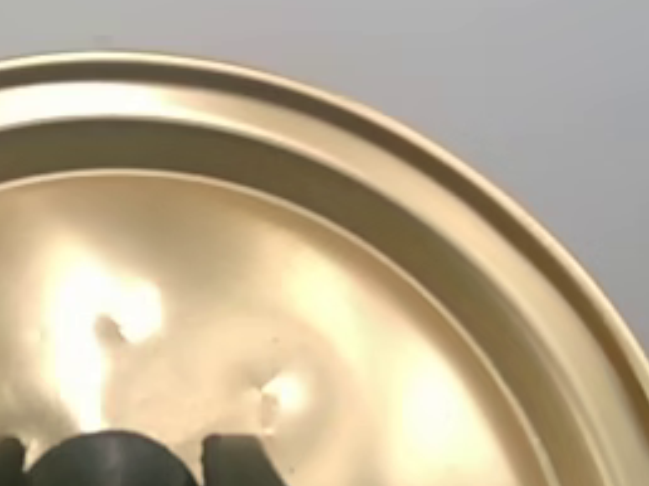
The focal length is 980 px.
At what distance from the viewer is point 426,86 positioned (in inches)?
15.61

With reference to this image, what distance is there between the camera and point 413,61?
399 millimetres

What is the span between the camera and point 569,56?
406mm

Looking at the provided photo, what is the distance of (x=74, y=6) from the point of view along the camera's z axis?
39.1 centimetres

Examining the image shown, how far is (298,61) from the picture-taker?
39.4 centimetres
